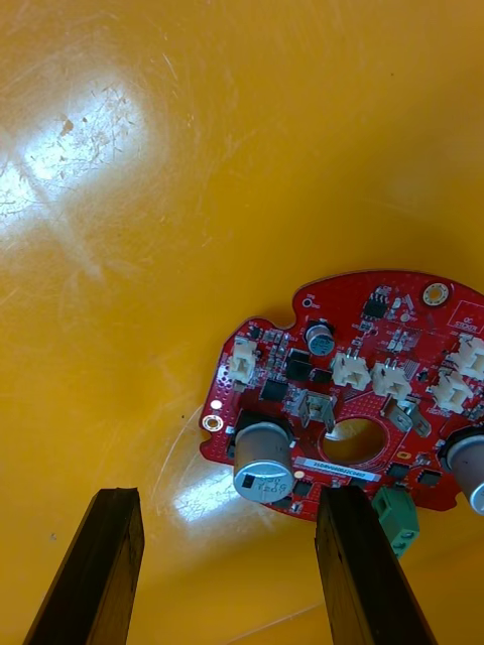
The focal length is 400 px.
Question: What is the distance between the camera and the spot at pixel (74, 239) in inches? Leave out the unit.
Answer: 4.2

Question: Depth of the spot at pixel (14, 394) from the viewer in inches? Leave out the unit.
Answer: 4.7

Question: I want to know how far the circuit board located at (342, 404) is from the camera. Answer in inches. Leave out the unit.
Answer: 4.3

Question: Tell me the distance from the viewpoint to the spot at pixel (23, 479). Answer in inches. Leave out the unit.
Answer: 5.1

